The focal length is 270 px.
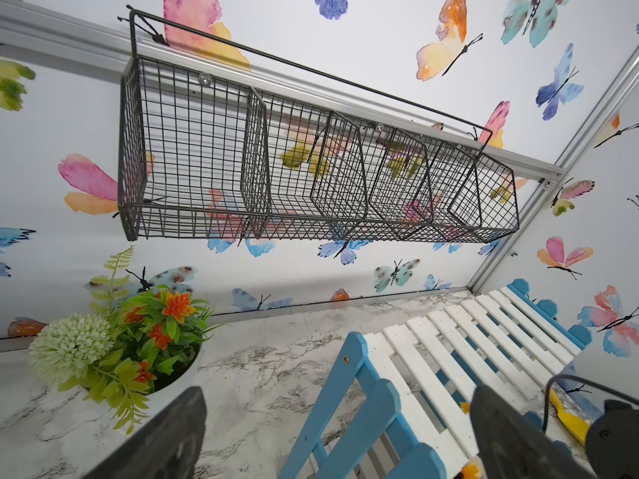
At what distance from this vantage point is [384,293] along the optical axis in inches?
29.63

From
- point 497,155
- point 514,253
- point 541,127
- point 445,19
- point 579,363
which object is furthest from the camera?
point 514,253

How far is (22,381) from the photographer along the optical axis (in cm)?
37.6

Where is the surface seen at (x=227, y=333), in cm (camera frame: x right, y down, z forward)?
(-17.0, 16.4, 50.6)

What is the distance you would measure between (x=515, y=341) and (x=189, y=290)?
1.657 ft

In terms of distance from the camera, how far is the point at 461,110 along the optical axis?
48.7 centimetres

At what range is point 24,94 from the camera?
0.288m

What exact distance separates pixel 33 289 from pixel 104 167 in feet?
0.694

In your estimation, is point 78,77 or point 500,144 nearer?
point 78,77

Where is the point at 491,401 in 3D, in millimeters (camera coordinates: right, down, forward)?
(50, 44, 74)

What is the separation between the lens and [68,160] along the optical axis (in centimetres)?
33.2

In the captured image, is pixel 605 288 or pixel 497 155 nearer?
pixel 497 155

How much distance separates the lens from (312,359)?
513 mm

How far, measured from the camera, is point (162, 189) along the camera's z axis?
0.368 m

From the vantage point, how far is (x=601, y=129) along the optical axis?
619 millimetres

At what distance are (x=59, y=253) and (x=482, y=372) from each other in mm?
535

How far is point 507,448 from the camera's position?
6.7 cm

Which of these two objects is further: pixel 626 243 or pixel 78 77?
pixel 626 243

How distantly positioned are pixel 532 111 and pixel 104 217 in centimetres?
79.7

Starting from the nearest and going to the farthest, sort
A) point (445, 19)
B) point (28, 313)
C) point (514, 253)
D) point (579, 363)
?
point (445, 19)
point (28, 313)
point (579, 363)
point (514, 253)

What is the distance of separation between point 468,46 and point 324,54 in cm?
24.7

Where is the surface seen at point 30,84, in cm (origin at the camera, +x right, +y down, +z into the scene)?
(-28.6, -14.4, 28.5)

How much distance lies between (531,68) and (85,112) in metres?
0.701
